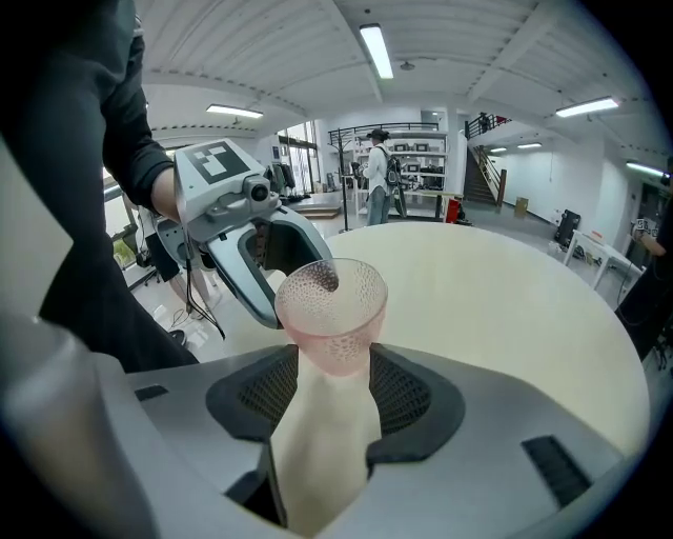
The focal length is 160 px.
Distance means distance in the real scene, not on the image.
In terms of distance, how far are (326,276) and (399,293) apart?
0.200m

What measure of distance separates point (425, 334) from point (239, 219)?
276 mm

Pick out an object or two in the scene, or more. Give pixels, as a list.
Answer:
- cup (330, 315)

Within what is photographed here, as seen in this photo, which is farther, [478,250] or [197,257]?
[478,250]

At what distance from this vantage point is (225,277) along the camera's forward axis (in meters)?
0.117

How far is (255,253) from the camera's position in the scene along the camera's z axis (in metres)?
0.168

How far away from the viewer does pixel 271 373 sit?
7.2 cm

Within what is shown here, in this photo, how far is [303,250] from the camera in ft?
0.578

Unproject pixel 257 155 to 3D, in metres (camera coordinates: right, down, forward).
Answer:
(-2.507, -3.617, 4.302)

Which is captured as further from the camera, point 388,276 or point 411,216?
point 411,216

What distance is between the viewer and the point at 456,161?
2.663 metres

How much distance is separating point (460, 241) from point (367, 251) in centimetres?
33.9

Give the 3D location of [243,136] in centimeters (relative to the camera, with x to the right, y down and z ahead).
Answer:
(-273.0, -391.5, 363.0)

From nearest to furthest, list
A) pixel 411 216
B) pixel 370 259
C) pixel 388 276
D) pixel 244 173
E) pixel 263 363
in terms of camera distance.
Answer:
pixel 263 363, pixel 244 173, pixel 388 276, pixel 370 259, pixel 411 216

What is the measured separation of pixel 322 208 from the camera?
3877mm

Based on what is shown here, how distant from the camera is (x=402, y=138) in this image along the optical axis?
2592mm

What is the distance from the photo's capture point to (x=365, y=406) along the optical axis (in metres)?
0.133

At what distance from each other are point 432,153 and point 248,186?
3860 millimetres
